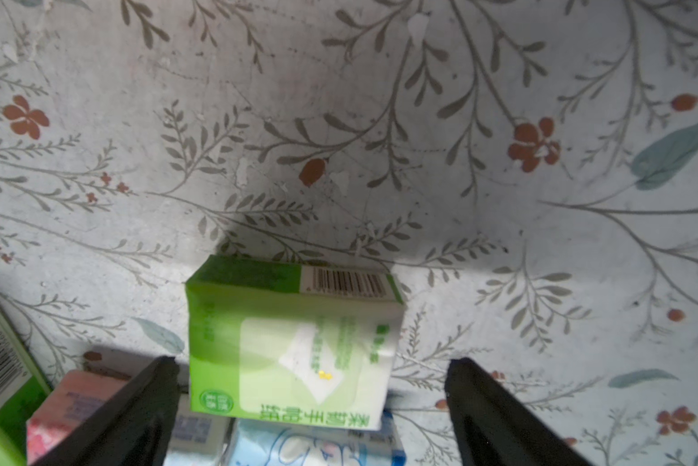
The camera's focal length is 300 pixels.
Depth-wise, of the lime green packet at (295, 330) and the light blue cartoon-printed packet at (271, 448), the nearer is the lime green packet.
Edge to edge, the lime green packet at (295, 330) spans 69 mm.
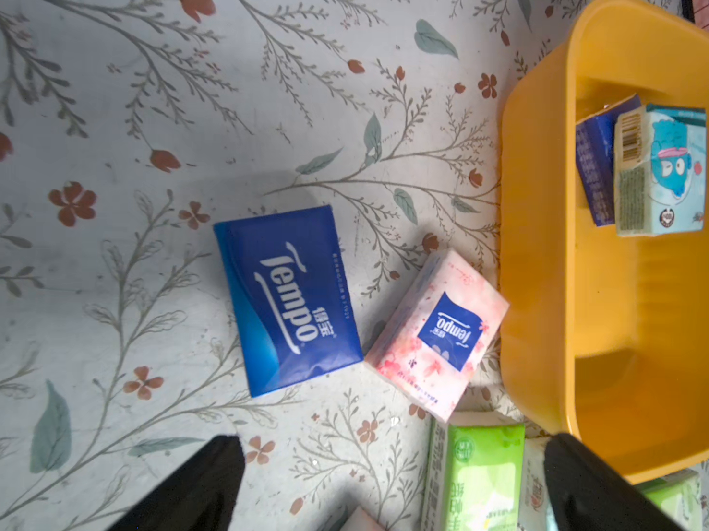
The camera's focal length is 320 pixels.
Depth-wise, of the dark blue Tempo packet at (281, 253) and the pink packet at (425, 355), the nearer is the dark blue Tempo packet.
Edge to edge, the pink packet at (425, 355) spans 53 mm.
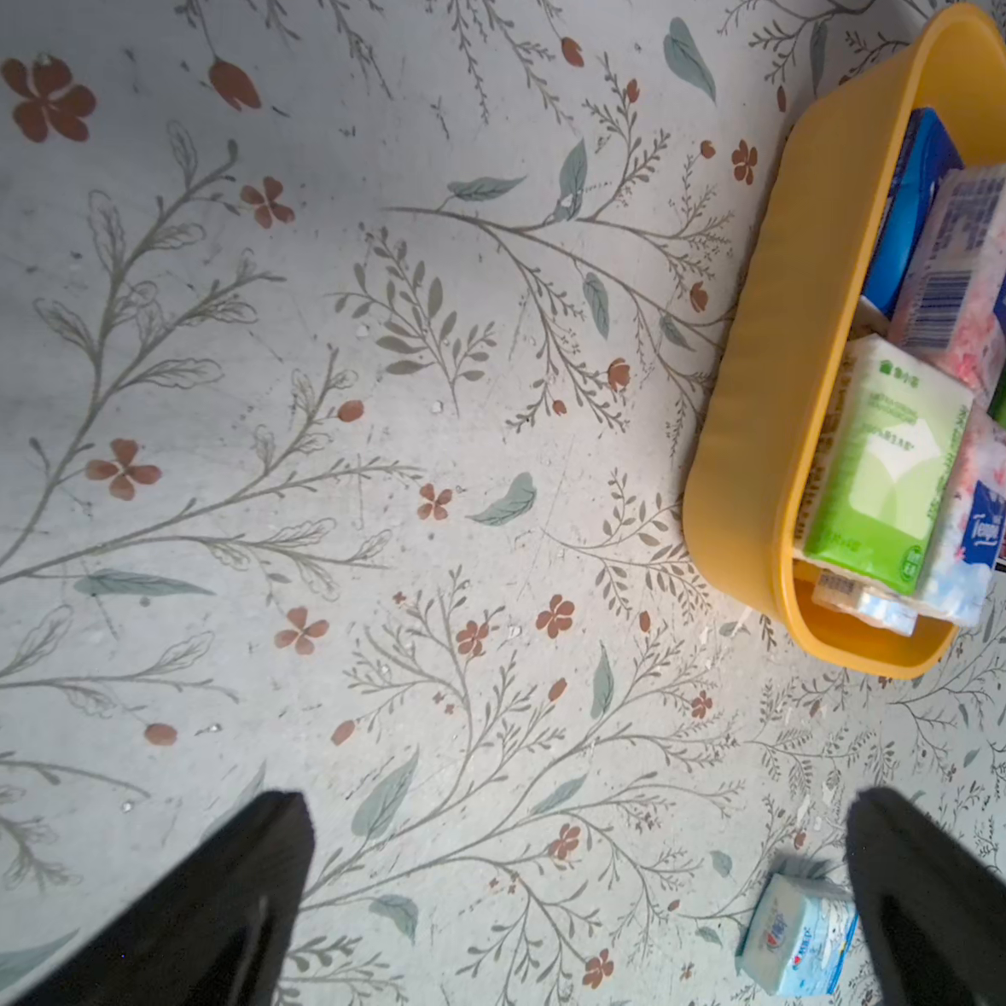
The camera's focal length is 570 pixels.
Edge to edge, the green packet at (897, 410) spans 46 mm.
